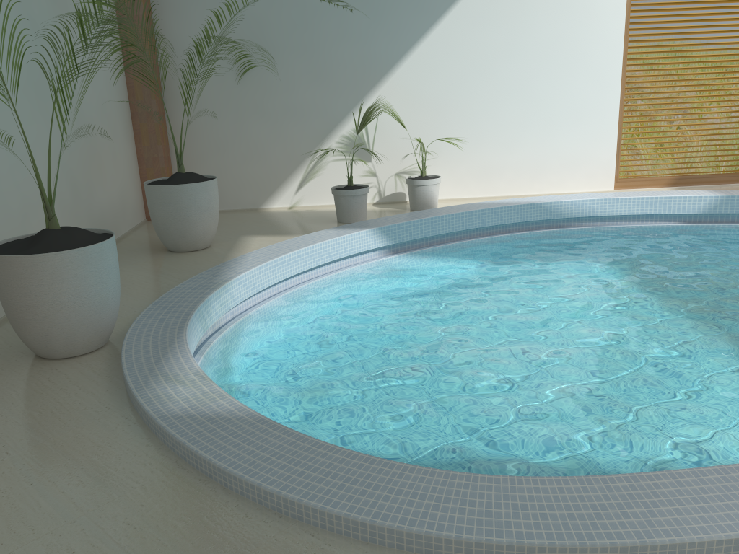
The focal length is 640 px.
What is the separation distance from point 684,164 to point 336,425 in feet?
44.8

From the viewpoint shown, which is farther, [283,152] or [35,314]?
[283,152]

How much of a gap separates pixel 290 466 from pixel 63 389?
154cm

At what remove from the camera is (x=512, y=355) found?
13.2 ft

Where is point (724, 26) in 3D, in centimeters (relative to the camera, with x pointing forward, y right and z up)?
(798, 442, 313)

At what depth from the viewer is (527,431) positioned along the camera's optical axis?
10.3 feet

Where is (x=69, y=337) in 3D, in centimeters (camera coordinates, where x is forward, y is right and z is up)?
(353, -165, -34)

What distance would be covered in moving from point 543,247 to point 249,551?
513cm

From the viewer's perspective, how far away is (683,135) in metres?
8.29

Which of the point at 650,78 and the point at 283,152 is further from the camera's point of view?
the point at 650,78

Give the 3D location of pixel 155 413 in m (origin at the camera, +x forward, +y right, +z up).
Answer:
(2.79, -0.93, -0.60)

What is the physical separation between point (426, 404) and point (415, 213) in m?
3.61

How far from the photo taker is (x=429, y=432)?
3185mm

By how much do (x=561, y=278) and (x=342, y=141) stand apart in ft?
11.0

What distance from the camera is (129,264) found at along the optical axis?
560 centimetres

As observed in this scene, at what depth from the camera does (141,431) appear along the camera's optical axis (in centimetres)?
281

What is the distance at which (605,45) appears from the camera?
24.6 feet

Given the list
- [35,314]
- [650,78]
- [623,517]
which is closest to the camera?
[623,517]

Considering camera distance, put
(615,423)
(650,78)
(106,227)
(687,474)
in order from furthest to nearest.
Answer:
(650,78) > (106,227) > (615,423) > (687,474)

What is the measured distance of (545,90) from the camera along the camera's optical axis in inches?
300

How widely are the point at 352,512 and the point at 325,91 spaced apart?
6178mm

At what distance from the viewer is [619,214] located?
23.9 ft

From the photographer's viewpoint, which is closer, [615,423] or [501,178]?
[615,423]
